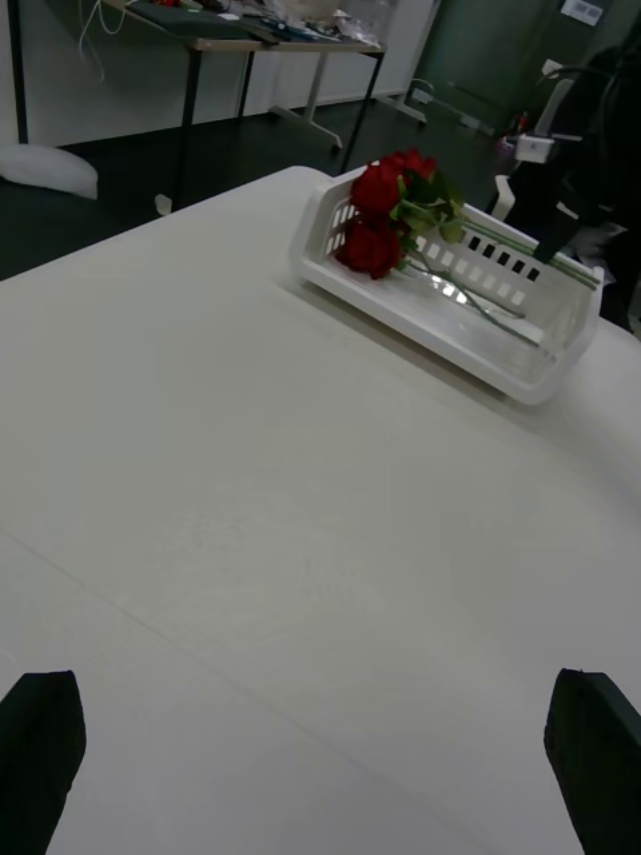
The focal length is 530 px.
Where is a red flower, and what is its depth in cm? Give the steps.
Location: (377, 250)
Opposite edges: (346, 236), (399, 259)
Size in the image = sqrt((399 - 346)^2 + (259 - 236)^2) = 58 px
Real size ≈ 7.8 cm
Distance = focal length * real size / size in the image = 530 * 7.8 / 58 = 71.3 cm
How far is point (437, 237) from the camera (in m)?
0.80
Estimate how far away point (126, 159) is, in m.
2.42
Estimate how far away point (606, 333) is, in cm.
88.8
